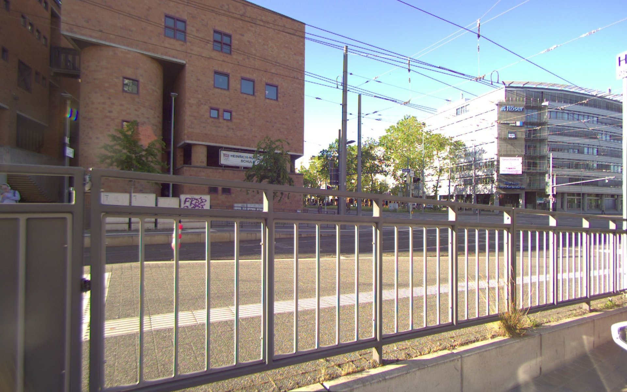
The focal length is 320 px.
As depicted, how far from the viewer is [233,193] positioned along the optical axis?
30335 mm

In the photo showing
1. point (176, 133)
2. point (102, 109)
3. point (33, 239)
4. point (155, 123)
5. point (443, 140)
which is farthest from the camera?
point (443, 140)

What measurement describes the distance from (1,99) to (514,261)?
35.1 metres

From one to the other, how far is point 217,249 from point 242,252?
39.7 inches

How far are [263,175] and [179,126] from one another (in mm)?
9833

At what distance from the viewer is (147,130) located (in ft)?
88.0

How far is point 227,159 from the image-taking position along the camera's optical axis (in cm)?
3020

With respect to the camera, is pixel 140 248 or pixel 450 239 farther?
pixel 450 239

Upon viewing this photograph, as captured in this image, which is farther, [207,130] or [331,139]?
[331,139]

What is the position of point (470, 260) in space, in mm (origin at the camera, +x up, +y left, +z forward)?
(-1191, -3092, 6433)

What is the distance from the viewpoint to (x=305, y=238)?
38.5 ft

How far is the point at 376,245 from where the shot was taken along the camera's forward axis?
33.8 feet

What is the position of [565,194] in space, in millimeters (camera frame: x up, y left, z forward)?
(702, -53728, 69196)

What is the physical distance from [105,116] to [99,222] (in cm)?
1717

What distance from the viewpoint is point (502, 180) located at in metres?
64.9

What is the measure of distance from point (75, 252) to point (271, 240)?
5.55 m

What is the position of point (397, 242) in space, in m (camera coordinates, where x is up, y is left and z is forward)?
(-1.44, -2.77, 10.85)

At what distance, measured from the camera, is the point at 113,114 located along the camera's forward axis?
25042 mm

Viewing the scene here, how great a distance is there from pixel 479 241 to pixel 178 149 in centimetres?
2756

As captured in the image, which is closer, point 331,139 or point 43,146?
point 43,146

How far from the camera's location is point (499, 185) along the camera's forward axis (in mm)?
65392

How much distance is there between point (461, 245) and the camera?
10366 millimetres

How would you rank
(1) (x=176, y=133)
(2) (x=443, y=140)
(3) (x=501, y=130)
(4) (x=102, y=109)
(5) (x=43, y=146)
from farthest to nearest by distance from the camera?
(3) (x=501, y=130) → (2) (x=443, y=140) → (5) (x=43, y=146) → (1) (x=176, y=133) → (4) (x=102, y=109)
